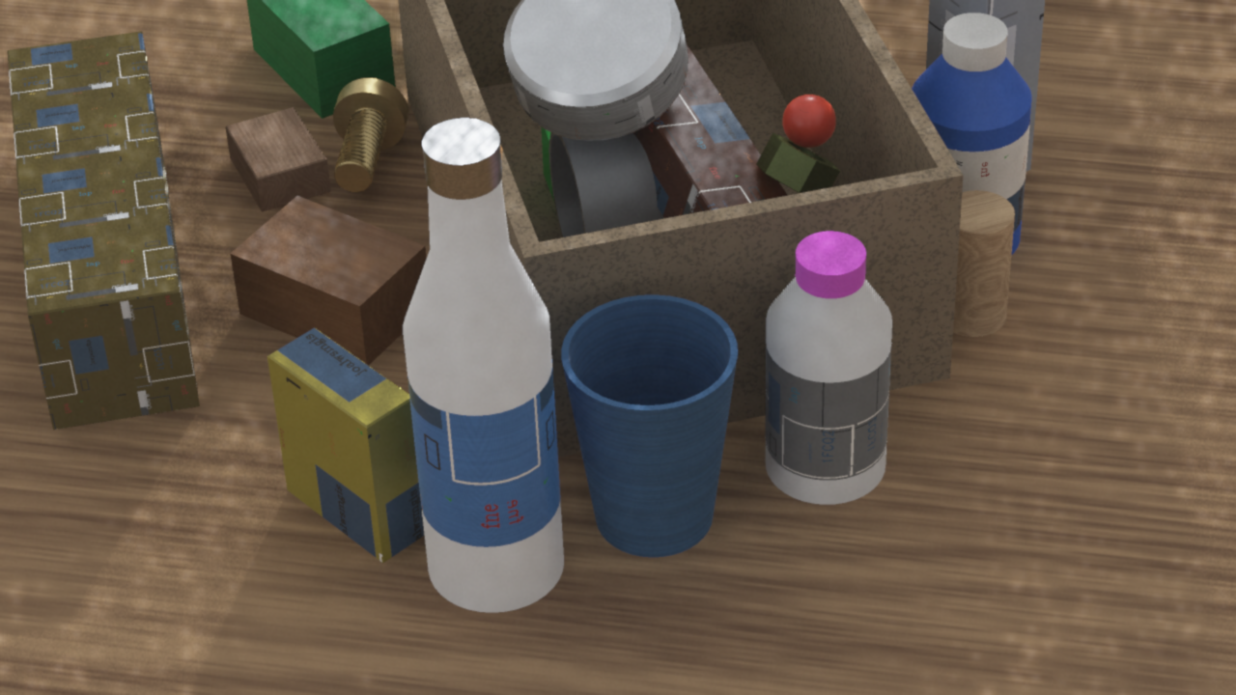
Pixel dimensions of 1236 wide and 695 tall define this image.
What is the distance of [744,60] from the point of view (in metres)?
1.50

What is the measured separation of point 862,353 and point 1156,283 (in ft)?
0.76

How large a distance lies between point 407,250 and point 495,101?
0.578 ft

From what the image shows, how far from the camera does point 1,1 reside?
61.77 inches

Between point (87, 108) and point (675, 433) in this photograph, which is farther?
point (87, 108)

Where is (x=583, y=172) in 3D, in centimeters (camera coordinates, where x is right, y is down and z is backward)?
(-1.6, -8.3, -131.0)

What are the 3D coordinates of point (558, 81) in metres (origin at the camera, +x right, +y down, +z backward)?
(-0.028, -0.124, -1.288)

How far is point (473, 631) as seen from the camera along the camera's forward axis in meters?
1.19

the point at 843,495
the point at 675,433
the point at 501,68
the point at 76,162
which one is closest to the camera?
the point at 675,433

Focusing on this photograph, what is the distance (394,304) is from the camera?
1.32 m

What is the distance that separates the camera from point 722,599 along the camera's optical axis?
1.20m

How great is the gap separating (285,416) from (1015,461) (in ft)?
1.08

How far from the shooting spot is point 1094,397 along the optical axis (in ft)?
4.22

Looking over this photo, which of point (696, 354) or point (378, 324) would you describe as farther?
point (378, 324)

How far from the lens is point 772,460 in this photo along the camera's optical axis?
1.24 metres

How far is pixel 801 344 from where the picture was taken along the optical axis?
118.5 cm

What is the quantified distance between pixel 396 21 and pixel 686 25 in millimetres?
168
